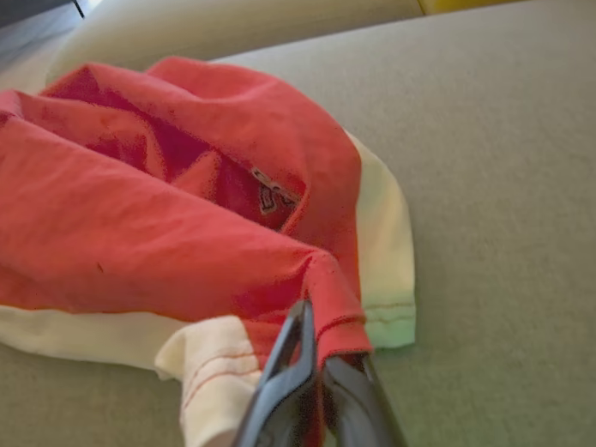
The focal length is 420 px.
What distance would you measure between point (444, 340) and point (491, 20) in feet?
1.024

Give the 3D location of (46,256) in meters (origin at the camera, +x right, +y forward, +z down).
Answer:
(-0.092, 0.157, 0.012)

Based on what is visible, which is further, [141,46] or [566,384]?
[141,46]

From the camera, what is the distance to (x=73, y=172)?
0.549ft

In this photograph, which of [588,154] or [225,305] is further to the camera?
[588,154]

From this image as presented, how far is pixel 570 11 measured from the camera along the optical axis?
1.157ft

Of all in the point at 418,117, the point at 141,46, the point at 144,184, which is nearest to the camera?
the point at 144,184

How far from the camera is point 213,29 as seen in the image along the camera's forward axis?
60.6 cm

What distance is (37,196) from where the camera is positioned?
168 mm

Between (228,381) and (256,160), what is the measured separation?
101 mm

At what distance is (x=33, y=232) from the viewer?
0.534ft

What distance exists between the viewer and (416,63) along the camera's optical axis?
0.323 metres

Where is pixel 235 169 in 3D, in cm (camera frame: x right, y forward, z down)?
(-2.6, 18.0, -2.2)

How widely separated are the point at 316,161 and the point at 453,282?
7.8cm

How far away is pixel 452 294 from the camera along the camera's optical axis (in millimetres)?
173

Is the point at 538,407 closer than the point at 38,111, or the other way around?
the point at 538,407

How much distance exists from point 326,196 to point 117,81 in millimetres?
128

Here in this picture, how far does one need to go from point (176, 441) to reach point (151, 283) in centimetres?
7.1

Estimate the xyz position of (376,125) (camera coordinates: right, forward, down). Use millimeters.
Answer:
(48, 266, -59)

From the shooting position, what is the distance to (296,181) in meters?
0.161

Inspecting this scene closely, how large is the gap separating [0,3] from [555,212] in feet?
10.593

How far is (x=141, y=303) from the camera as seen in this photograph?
14.2cm

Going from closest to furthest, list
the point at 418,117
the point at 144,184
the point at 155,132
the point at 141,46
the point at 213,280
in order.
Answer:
1. the point at 213,280
2. the point at 144,184
3. the point at 155,132
4. the point at 418,117
5. the point at 141,46
